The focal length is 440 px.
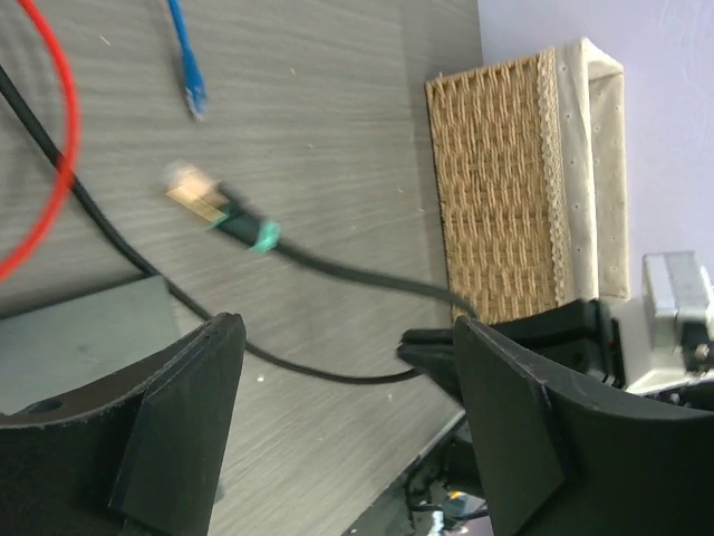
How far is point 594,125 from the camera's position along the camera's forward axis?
64.1cm

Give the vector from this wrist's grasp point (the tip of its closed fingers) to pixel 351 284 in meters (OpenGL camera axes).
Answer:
(-0.003, 0.005, -0.289)

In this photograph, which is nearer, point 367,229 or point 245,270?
point 245,270

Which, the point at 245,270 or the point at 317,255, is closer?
the point at 245,270

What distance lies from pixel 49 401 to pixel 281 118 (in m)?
0.329

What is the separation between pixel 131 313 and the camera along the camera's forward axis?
0.817 ft

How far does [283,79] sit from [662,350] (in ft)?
1.089

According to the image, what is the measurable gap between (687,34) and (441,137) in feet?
1.165

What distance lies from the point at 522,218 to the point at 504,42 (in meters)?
0.354

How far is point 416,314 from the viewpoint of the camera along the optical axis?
531 mm

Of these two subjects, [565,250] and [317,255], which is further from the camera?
[565,250]

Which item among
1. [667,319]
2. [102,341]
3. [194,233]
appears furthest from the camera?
[194,233]

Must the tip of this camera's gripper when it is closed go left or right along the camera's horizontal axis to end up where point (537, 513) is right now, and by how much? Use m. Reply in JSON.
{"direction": "right", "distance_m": 0.037}

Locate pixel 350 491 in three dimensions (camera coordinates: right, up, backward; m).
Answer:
(-0.007, -0.221, -0.436)

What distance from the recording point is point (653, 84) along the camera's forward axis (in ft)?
1.962

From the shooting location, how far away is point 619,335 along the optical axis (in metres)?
0.260

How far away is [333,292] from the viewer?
1.364 ft

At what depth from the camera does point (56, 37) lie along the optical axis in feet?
0.790

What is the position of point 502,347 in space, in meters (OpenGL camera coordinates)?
(0.036, -0.019, -0.109)

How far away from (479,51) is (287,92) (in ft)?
1.415

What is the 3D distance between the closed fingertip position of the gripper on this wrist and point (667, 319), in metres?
0.163

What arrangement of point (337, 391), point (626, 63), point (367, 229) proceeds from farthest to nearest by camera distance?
1. point (626, 63)
2. point (367, 229)
3. point (337, 391)

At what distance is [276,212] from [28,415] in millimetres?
307

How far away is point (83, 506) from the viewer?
64 mm

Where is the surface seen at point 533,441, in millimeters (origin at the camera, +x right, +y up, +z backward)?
(34, -33, -84)

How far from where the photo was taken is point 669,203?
616 millimetres

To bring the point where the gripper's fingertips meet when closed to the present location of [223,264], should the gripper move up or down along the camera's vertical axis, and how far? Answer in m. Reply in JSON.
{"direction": "up", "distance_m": 0.023}
